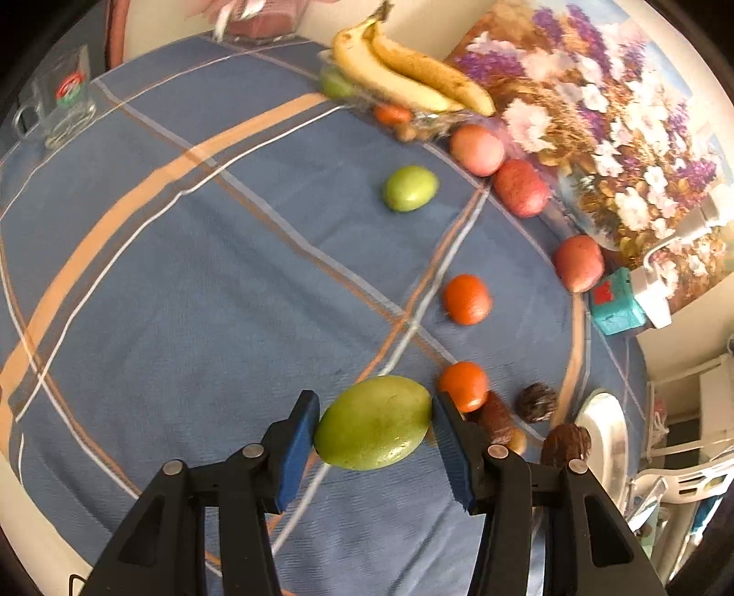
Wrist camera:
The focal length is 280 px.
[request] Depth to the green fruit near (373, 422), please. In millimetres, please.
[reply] Somewhere near 99 mm.
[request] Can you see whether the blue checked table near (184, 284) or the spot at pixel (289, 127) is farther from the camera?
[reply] The spot at pixel (289, 127) is the farther one.
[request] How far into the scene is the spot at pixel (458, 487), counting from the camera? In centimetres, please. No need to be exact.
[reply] 7 cm from the camera.
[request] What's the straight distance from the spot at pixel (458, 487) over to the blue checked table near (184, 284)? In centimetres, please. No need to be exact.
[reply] That's roughly 18 cm.
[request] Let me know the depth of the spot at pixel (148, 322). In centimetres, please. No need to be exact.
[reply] Looks like 13 cm.
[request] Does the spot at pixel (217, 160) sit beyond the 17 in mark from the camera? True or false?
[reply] False.
